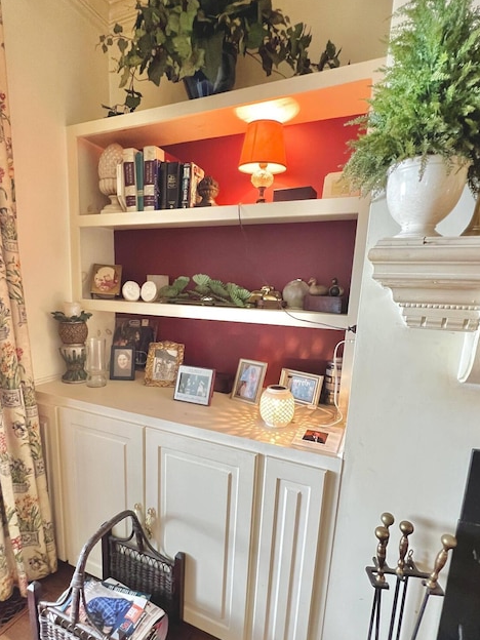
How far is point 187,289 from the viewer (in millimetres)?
1758

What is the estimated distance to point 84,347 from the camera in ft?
5.47

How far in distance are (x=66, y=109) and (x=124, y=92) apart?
1.17 ft

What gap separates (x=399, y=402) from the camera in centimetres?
101

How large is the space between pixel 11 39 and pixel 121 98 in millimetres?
543

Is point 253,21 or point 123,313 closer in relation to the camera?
point 253,21

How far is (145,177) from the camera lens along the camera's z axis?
160 centimetres

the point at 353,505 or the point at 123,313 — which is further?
the point at 123,313

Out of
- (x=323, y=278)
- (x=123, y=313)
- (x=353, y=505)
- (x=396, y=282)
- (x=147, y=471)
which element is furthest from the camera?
(x=123, y=313)

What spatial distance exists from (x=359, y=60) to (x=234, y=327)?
3.62 feet

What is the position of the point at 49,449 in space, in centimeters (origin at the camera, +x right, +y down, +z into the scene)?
(-83, 56, 150)

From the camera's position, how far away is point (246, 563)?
1177mm

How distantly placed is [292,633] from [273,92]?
179 cm

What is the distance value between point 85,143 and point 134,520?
1647 mm

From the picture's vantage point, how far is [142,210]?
160 cm

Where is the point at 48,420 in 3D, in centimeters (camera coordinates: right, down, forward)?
(-82, 43, 148)

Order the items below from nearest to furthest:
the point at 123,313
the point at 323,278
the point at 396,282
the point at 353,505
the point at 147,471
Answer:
the point at 396,282 → the point at 353,505 → the point at 147,471 → the point at 323,278 → the point at 123,313

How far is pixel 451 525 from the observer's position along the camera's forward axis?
97cm

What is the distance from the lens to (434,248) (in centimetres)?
79

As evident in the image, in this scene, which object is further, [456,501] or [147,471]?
[147,471]

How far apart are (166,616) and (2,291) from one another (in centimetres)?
133

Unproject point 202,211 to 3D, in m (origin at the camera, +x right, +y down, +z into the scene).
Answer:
(-0.15, -0.40, 1.45)

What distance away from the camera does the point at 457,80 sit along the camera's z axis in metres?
0.76
